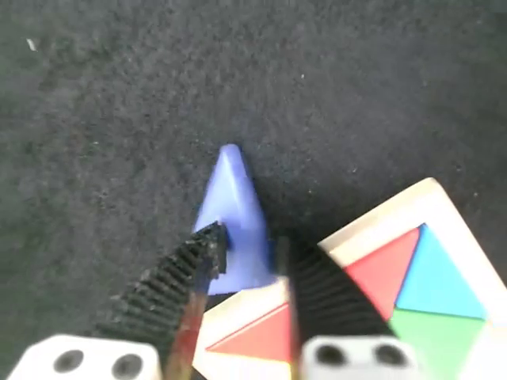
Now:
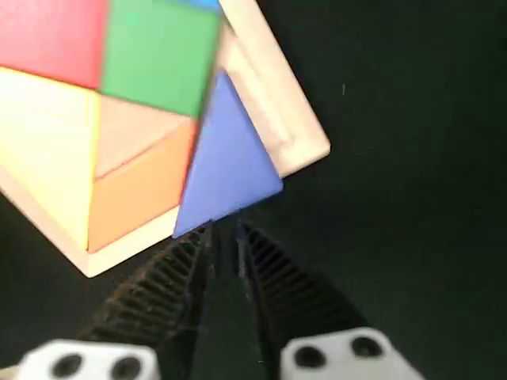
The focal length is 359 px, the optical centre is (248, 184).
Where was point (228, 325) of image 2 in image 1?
out of view
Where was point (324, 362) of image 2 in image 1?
on the gripper
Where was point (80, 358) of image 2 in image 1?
on the gripper
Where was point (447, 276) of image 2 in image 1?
out of view
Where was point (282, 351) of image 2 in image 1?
on the gripper
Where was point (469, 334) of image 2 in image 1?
out of view
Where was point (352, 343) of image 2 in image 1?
on the gripper
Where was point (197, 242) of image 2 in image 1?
on the gripper
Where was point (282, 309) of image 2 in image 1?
on the gripper
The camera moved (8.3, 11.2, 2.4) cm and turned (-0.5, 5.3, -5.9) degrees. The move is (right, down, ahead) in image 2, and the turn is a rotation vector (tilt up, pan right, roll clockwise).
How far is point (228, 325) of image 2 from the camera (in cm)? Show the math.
Same point in image 1: out of view, so can't triangulate
Estimated depth ~ 19.0 cm
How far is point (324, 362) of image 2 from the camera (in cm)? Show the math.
Same point in image 1: it moves with the camera, so can't triangulate
Estimated depth ~ 7.4 cm
